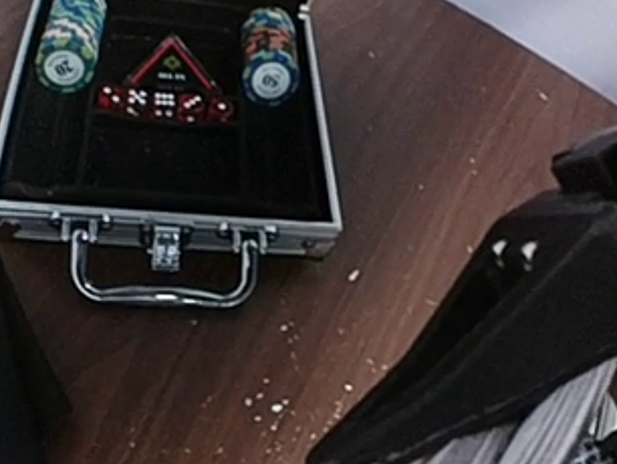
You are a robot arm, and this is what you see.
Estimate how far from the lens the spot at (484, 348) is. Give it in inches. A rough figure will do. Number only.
4
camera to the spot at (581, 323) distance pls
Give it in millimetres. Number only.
106
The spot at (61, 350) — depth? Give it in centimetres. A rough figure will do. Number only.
34
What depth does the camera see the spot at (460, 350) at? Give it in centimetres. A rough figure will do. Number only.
12
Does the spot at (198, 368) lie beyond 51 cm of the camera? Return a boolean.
false
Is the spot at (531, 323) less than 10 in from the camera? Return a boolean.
true
